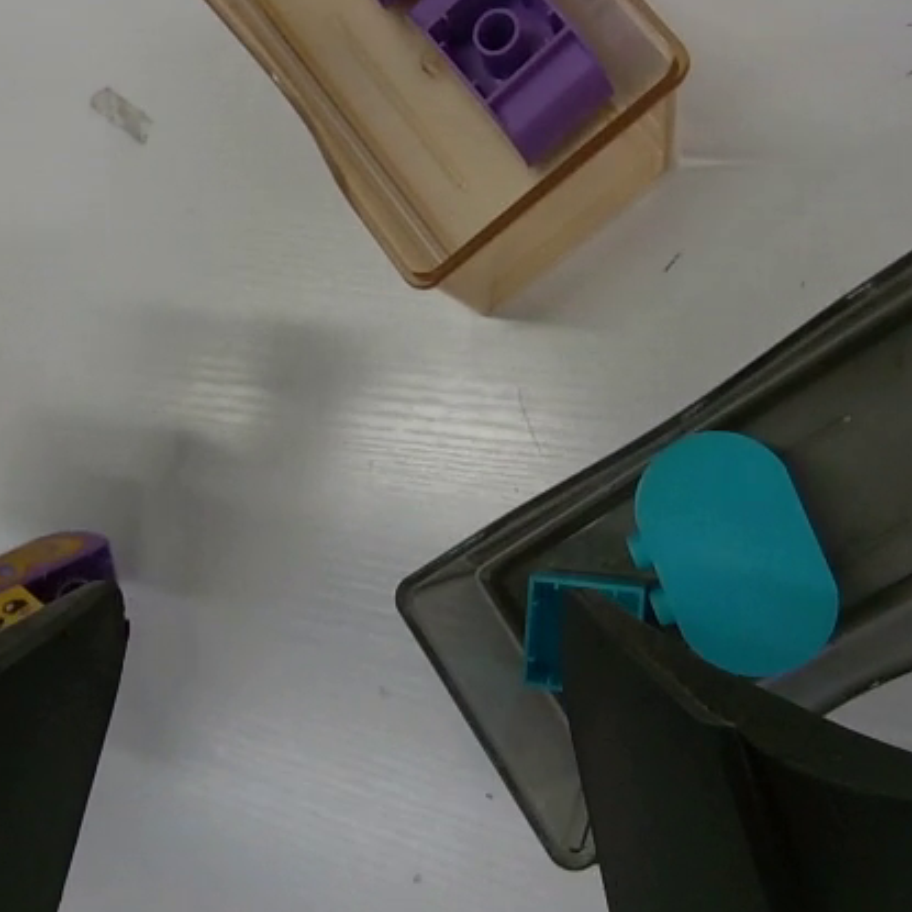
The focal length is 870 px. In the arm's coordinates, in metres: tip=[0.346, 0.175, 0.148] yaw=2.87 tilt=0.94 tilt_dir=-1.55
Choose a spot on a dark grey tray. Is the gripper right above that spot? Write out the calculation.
Dark grey tray: at (906, 407)
Where the gripper would land: (508, 562)
Error right in the picture ≈ 0.108 m
Error up in the picture ≈ 0.044 m
Picture right, in the arm's axes = (cos(yaw), sin(yaw)) = (cos(2.87), sin(2.87)) = (-0.963, 0.268)
Picture up, in the arm's axes = (-sin(yaw), cos(yaw)) = (-0.268, -0.963)
Move = error right × picture right + error up × picture up = 0.108 × (-0.963, 0.268) + 0.044 × (-0.268, -0.963) = (-0.116, -0.013) m
Goal = tip + move = (0.346, 0.175) + (-0.116, -0.013) = (0.230, 0.162) m
Distance to move = √((-0.116)² + (-0.013)²) = 0.117 m
Lined up (within 0.02 m)? 0.117 ≥ 0.02, so no
